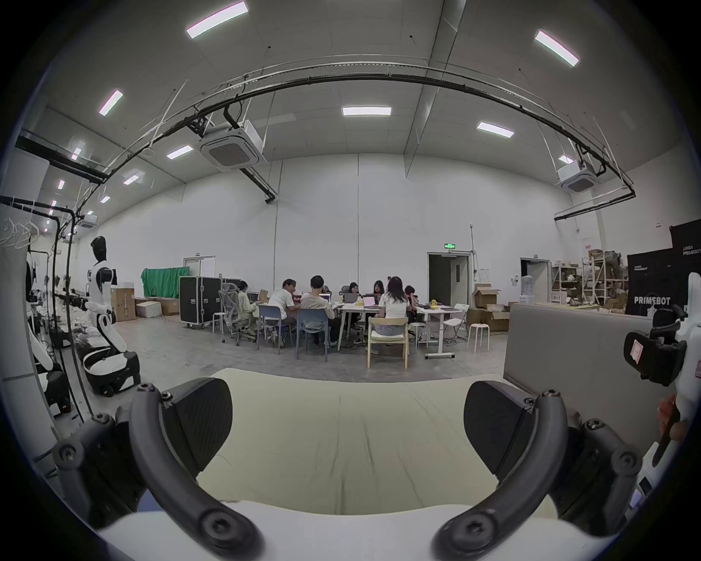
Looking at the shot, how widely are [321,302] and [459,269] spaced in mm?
5372

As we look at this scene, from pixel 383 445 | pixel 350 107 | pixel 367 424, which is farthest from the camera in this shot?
pixel 350 107

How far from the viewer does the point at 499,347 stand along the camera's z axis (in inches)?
123.03

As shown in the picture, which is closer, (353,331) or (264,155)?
(353,331)

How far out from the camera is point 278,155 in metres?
6.045

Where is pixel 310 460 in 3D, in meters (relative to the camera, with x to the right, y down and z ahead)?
(-0.142, 0.642, 0.553)

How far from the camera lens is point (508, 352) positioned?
1.072m

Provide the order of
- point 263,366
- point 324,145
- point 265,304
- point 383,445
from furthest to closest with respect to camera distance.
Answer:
point 324,145, point 265,304, point 263,366, point 383,445

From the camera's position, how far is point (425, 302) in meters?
5.953

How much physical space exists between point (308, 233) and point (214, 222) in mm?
3734

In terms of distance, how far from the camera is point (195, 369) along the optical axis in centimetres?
210.0

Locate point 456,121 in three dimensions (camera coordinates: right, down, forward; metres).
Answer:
(2.901, -4.410, 4.103)

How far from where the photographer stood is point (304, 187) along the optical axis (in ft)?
20.428

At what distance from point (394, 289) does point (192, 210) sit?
27.405 ft

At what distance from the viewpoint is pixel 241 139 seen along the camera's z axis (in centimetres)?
243.6

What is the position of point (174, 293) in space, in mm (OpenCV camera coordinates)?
(-6758, 462, 6095)

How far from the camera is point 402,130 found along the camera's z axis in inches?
192.04

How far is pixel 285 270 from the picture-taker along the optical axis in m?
6.183

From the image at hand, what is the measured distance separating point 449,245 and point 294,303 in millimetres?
4893

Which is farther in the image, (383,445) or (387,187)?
(387,187)

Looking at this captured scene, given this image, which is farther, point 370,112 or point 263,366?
point 370,112

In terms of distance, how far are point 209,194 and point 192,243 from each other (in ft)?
6.492

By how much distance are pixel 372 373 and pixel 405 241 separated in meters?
4.447
